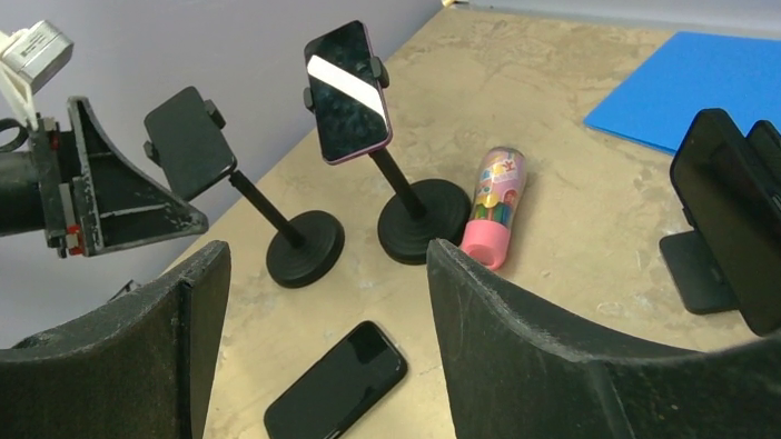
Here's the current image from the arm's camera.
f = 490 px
Operator: If the pink bottle seen at (500, 188) were mistakenly moved to exactly where the phone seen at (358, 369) is, would it shift to the right or left?
Robot: Left.
Operator: If the pink bottle seen at (500, 188) and the phone traded places, would the pink bottle seen at (500, 188) end up to the left or right of the phone?
Robot: Left.
